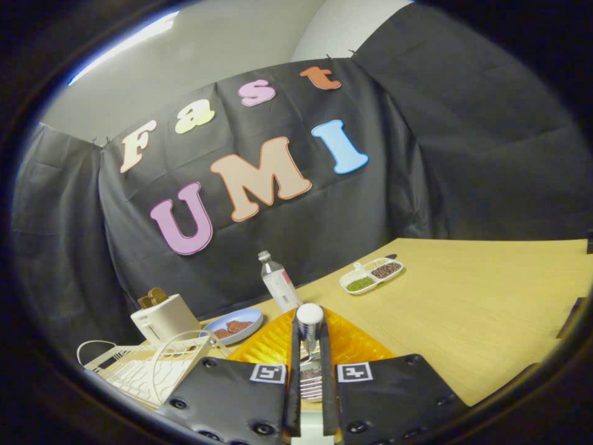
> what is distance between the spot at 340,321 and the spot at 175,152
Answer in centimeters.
Around 103.4cm, point to point.
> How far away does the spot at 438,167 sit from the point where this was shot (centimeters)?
The camera is 70.3cm from the spot at 438,167.
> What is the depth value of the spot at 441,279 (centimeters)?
Maybe 31.2cm.
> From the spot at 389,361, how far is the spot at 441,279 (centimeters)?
It's about 35.9cm.
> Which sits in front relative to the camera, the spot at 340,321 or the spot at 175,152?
That would be the spot at 340,321.
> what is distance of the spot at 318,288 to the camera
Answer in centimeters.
Approximately 55.9cm.
